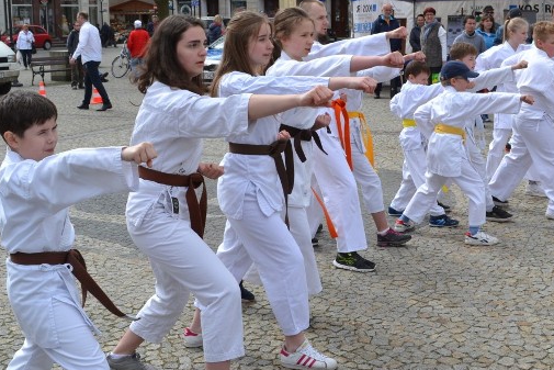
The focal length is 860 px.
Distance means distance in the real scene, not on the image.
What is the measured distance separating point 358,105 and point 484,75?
131cm

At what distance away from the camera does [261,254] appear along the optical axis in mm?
4447

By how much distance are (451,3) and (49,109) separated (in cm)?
2252

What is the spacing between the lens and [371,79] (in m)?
4.30

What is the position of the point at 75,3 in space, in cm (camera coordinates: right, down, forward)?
(-1344, -1208, 5815)

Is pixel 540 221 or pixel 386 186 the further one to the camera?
pixel 386 186

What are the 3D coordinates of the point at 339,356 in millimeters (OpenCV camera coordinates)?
(347, 946, 4796)

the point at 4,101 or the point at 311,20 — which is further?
the point at 311,20

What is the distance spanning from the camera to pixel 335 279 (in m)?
6.22

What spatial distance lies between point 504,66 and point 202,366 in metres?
4.68

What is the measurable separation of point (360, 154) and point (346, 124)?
40 cm

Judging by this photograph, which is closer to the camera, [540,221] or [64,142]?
[540,221]

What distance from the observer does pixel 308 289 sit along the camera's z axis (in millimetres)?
5050

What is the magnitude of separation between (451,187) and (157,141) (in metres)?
5.43

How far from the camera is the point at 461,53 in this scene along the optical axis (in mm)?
7341

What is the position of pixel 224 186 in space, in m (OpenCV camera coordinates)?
(-0.27, 0.01, 4.45)

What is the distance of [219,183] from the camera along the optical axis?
4.51 metres

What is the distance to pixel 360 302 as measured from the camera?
5.70 meters

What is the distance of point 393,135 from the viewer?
1342 cm

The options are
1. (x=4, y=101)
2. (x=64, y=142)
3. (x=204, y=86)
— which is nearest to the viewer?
(x=4, y=101)

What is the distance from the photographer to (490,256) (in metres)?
6.73

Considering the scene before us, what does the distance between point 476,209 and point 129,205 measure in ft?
12.3

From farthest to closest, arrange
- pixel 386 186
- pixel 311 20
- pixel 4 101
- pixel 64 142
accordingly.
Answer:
pixel 64 142, pixel 386 186, pixel 311 20, pixel 4 101
